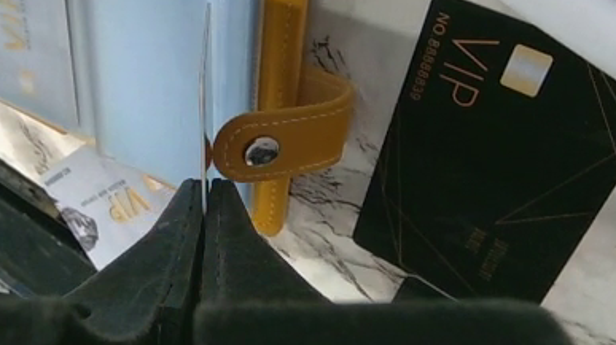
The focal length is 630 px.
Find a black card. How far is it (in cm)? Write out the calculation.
Location: (513, 139)
Endpoints: (396, 108), (594, 217)
Size in pixels = sqrt((594 - 396)**2 + (217 - 108)**2) = 226 px
Physical size ~ 5.4 cm
Distance from the camera = focal length * physical size / size in pixels = 630 * 5.4 / 226 = 15.1 cm
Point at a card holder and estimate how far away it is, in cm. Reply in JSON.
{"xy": [102, 34], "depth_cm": 20.6}
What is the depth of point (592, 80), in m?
0.136
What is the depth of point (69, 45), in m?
0.221
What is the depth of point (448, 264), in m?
0.178
